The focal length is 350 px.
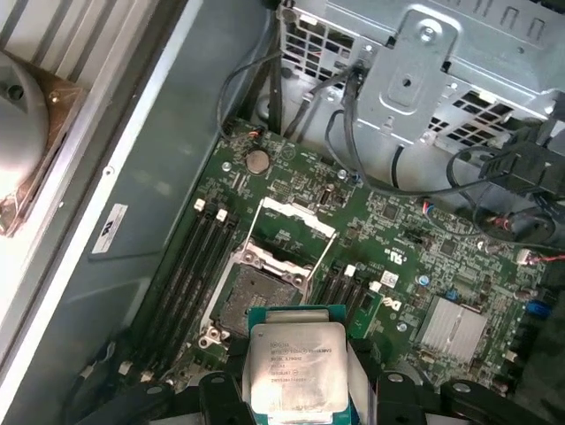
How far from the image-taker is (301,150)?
309 mm

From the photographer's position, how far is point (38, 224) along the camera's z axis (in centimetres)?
33.0

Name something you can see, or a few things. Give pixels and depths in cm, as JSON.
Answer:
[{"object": "motherboard", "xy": [397, 257], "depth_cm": 30.2}, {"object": "cpu cover", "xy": [299, 215], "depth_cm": 30.5}]

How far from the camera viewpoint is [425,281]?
0.293 metres

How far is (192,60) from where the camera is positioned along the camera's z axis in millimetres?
204

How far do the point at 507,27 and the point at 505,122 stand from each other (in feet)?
0.203

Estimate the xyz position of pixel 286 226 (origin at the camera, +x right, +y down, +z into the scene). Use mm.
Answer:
(4, 12, 304)

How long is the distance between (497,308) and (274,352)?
238 millimetres

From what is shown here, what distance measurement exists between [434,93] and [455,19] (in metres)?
0.051

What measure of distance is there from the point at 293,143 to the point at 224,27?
0.112m

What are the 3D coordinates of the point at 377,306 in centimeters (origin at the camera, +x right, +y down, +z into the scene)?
(8.0, 7.9, 29.5)

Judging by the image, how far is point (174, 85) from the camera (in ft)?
0.646

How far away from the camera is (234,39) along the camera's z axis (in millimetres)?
251

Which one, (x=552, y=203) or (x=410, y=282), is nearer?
(x=552, y=203)

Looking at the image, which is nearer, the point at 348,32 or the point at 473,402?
the point at 473,402

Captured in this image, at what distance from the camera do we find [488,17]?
231 millimetres

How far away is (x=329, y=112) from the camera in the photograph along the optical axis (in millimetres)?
326

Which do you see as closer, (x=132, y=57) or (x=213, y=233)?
(x=132, y=57)
